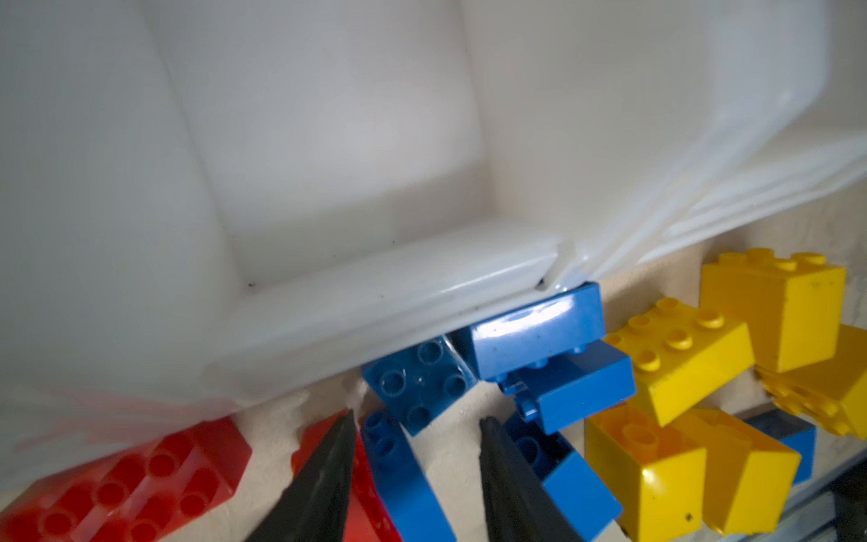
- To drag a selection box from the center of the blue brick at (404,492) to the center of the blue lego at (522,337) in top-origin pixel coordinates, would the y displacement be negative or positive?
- Negative
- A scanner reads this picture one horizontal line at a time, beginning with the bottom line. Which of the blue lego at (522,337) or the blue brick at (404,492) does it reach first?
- The blue brick
